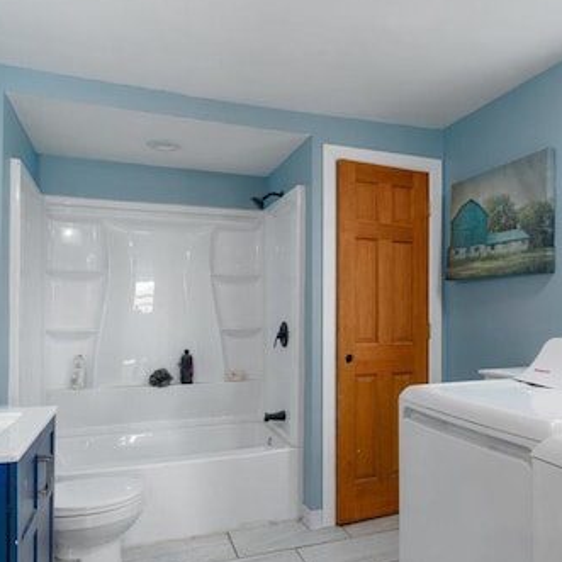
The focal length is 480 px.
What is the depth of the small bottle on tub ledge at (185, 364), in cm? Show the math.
Edges: (185, 348), (187, 384)
True size: about 26.4 cm
Size in pixels = sqrt((187 - 185)^2 + (384 - 348)^2) = 36 px
Distance = focal length * true size / size in pixels = 480 * 26.4 / 36 = 352.0 cm
